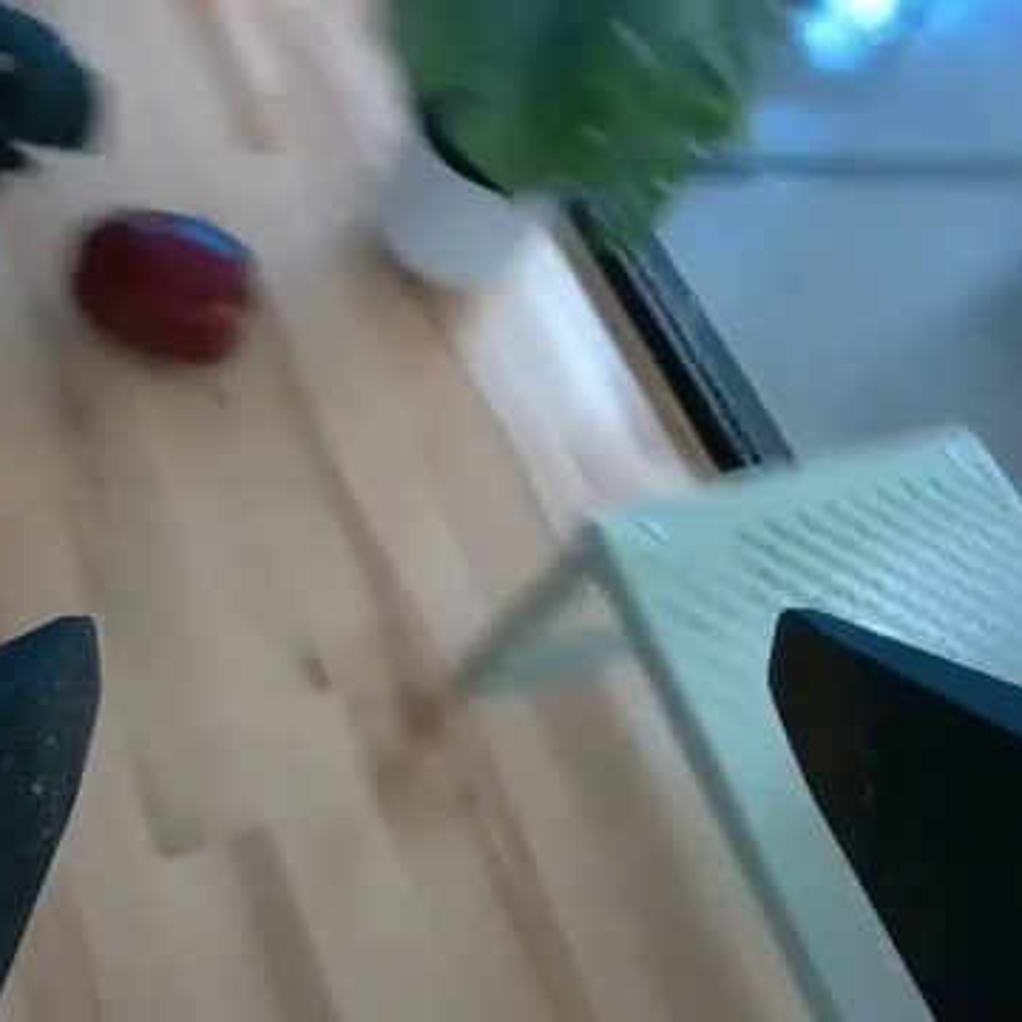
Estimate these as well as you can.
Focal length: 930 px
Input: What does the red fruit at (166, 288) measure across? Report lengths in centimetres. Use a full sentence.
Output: The span of the red fruit at (166, 288) from edge to edge is 8.0 cm.
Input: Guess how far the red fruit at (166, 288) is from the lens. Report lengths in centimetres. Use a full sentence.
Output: The z-distance from the camera to the red fruit at (166, 288) is 41.1 cm.
